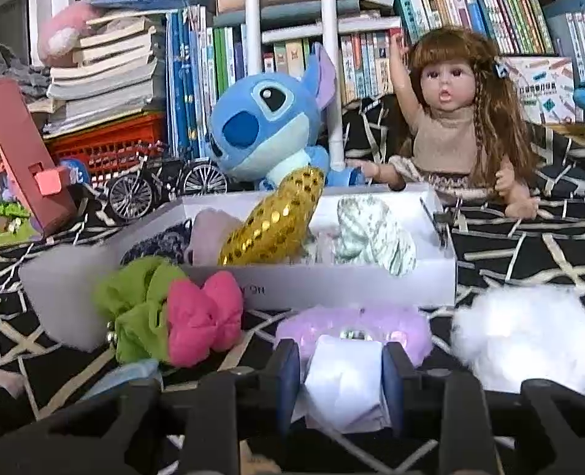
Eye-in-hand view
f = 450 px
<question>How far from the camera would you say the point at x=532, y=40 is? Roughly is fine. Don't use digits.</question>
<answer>five hundred seventy-four millimetres</answer>
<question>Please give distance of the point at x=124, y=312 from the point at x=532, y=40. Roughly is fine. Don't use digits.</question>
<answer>six hundred fifty-two millimetres</answer>
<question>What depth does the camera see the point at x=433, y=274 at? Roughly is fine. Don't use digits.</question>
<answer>two hundred eighty-one millimetres</answer>
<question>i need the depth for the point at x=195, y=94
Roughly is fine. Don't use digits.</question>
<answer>six hundred thirty-four millimetres</answer>
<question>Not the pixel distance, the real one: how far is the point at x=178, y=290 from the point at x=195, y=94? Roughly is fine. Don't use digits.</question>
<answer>four hundred sixty-four millimetres</answer>
